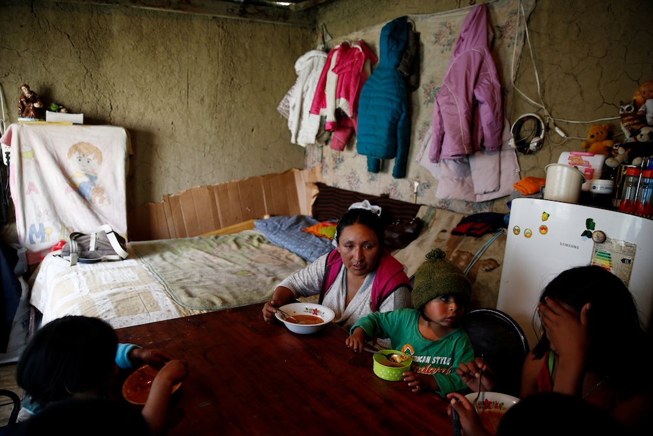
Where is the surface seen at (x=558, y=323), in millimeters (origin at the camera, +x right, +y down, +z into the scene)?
(581, 263, 1018)

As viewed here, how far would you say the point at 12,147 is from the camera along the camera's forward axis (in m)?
3.12

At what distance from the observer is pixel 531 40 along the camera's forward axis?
256 centimetres

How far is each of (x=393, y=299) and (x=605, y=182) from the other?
1153 millimetres

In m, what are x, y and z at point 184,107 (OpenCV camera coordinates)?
(-1.39, -1.08, 3.97)

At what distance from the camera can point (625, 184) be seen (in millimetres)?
1774

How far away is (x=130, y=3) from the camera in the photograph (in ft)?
11.4

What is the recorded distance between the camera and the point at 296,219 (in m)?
4.20

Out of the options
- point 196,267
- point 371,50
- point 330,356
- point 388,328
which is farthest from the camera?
point 371,50

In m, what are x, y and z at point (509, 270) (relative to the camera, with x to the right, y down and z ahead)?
(0.94, 0.27, 2.09)

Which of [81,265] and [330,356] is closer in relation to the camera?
[330,356]

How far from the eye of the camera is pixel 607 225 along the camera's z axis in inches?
65.2

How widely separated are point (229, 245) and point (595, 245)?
9.47 ft

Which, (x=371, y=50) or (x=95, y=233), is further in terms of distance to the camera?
(x=371, y=50)

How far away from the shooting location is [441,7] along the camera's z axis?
3.14 meters

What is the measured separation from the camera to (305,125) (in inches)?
163

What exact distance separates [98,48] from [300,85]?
1814 mm

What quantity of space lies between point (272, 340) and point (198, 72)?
11.2ft

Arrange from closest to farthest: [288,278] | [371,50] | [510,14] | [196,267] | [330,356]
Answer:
[330,356]
[288,278]
[510,14]
[196,267]
[371,50]

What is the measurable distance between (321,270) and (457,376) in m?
0.78

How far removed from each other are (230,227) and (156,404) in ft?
11.5

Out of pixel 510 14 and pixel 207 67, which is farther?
pixel 207 67

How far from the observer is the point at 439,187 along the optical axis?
10.1 feet
